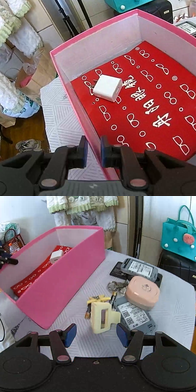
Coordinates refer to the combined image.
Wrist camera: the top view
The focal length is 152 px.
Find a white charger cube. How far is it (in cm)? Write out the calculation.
Pixel: (107, 88)
Endpoints: (96, 83), (119, 91)
Apparent span = √((119 − 96)² + (91 − 83)²) = 24 px
Real span ≈ 4.7 cm
Depth = focal length × real span / apparent span = 152 × 4.7 / 24 = 29.8 cm
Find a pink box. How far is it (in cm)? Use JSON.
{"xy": [156, 22], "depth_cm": 23.7}
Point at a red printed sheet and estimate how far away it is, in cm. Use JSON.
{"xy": [162, 108], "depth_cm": 22.6}
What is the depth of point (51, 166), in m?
0.071
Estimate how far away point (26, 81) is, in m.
0.891
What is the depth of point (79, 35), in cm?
26.9
